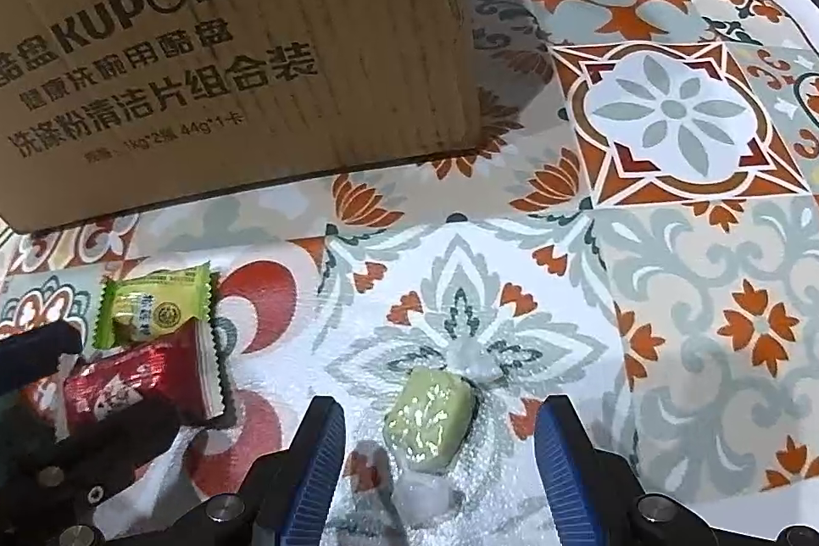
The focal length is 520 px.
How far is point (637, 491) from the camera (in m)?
0.085
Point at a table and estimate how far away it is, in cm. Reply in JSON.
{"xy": [729, 211], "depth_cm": 16.3}
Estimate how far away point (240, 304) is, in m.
0.169
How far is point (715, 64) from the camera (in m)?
0.207
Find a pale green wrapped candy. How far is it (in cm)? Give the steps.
Location: (432, 416)
Edge pixels: (406, 462), (454, 373)
Size in the image = sqrt((454 - 406)^2 + (462 - 373)^2) = 101 px
True size ≈ 2.7 cm
Distance from the camera = focal length * true size / size in the image = 520 * 2.7 / 101 = 13.9 cm
